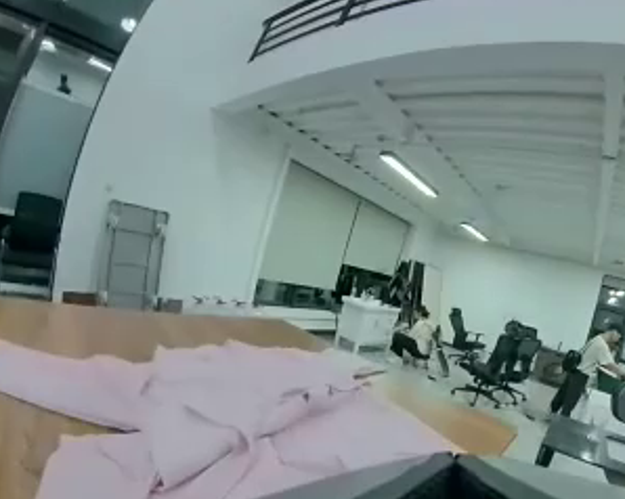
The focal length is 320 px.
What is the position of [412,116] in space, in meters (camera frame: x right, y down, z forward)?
(0.882, -1.330, 2.953)

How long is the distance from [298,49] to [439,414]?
10.032ft

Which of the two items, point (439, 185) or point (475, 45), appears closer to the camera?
point (475, 45)

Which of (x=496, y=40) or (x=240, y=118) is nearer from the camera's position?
(x=496, y=40)

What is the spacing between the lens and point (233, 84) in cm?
361.2

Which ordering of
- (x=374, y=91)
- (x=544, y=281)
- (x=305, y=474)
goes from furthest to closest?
(x=544, y=281) → (x=374, y=91) → (x=305, y=474)

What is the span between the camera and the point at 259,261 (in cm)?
459.3

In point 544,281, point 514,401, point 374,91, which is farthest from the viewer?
point 544,281

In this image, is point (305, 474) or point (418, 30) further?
point (418, 30)

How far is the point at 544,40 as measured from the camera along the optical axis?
114.3cm

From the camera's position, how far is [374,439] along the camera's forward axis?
18.76 inches

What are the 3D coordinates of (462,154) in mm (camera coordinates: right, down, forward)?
(1574, -1124, 3236)

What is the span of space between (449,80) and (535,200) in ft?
7.543

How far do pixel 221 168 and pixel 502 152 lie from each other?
321.6cm

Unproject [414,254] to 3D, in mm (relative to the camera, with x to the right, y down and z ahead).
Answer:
(1963, 73, 6091)

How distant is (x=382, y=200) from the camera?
19.640 feet

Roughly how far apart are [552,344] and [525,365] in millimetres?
1216

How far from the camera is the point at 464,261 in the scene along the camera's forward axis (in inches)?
216.81

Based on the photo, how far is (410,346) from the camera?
449.6 centimetres

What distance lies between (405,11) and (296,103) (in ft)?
6.409

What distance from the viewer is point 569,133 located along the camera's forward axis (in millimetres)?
1929

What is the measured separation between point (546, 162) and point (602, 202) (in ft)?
2.452

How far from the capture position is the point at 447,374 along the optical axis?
4213 millimetres
